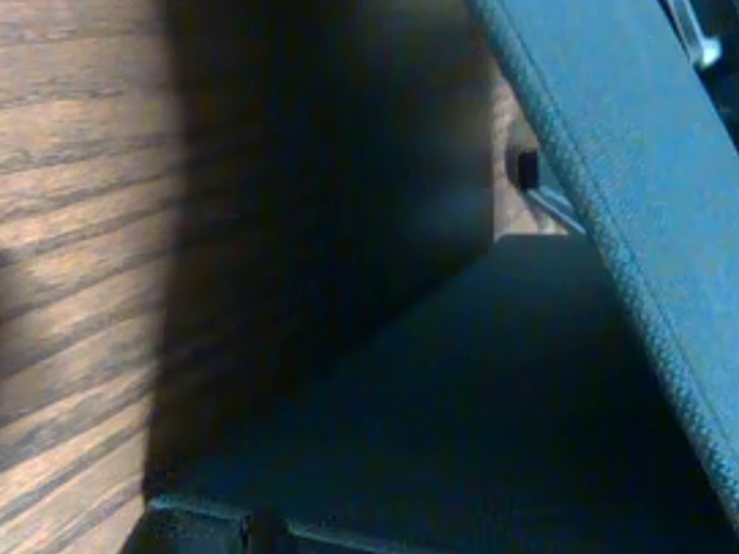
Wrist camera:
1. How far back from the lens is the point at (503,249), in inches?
12.6 inches.
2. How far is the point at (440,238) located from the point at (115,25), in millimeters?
156 millimeters.
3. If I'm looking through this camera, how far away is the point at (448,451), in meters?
0.147 meters.
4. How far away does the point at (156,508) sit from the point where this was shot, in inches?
5.2 inches.
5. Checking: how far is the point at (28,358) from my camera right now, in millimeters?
107 millimeters.
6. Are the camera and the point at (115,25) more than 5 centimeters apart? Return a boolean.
True
